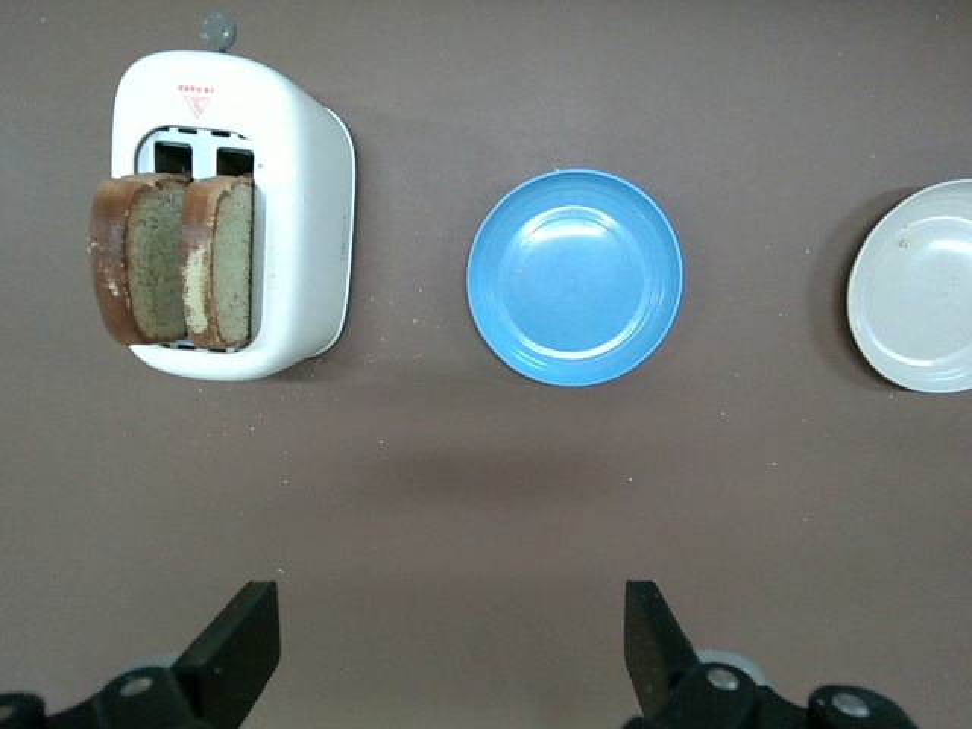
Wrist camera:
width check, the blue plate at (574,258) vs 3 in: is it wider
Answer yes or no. yes
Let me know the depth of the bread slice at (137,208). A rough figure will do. approx. 34 cm
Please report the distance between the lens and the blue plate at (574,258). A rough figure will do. approx. 55 cm
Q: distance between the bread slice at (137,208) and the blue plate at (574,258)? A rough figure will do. approx. 36 cm
